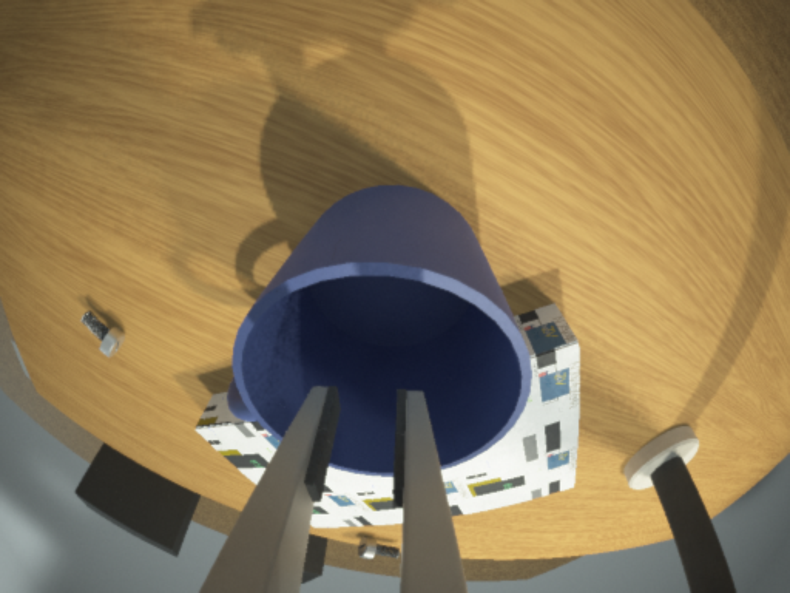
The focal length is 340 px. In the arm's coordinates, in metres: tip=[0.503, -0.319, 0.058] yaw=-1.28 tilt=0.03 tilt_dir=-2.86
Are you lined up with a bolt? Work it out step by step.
Bolt: pixel (104, 334)
Spot straight below the gripper: (385, 273)
Error right in the image ~ -0.206 m
Error up in the image ~ -0.044 m
Image right, in the arm's axes = (cos(yaw), sin(yaw)) = (cos(-1.28), sin(-1.28)) = (0.287, -0.958)
Image up, in the arm's axes = (-sin(yaw), cos(yaw)) = (0.958, 0.287)
Move = error right * image right + error up * image up = -0.206 * (0.287, -0.958) + (-0.044) * (0.958, 0.287) = (-0.101, 0.185) m
New position = tip + move = (0.503, -0.319) + (-0.101, 0.185) = (0.402, -0.134) m
Distance to move = sqrt((-0.101)**2 + 0.185**2) = 0.211 m
Lined up (within 0.02 m)? 0.211 >= 0.02, so no
